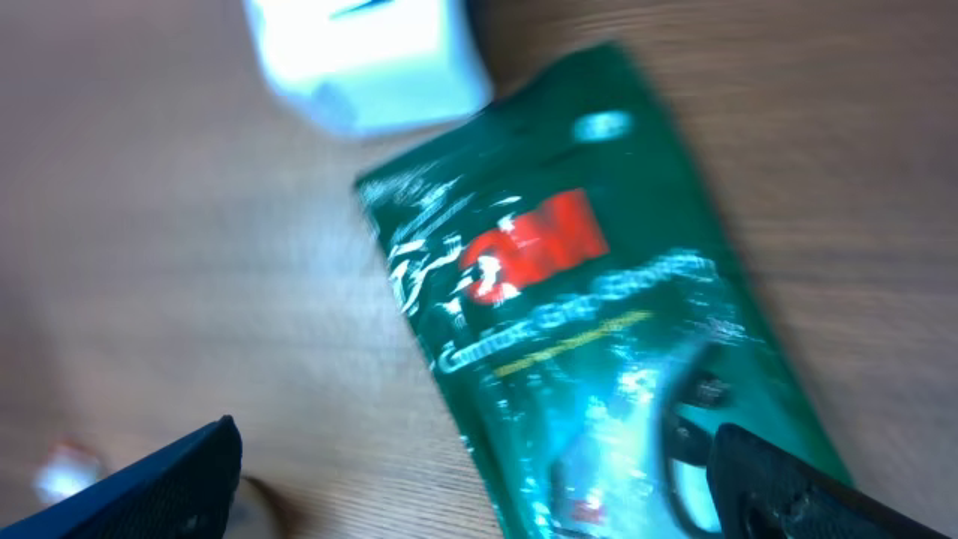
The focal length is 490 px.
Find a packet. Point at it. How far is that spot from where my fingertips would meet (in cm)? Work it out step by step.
Where the fingertips would meet: at (473, 446), depth ≈ 9.5 cm
Packet: at (600, 345), depth ≈ 18.8 cm
Forward = object depth − fingertip depth = 18.8 − 9.5 = 9.3 cm
Right of the fingertips ≈ 4.9 cm
Down from the fingertips ≈ -0.5 cm
Distance = √(forward² + right² + down²) = √(9.3² + 4.9² + (-0.5)²) = 10.5 cm
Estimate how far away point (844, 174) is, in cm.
17.8
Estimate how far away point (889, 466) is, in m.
0.167
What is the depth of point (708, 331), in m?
0.176
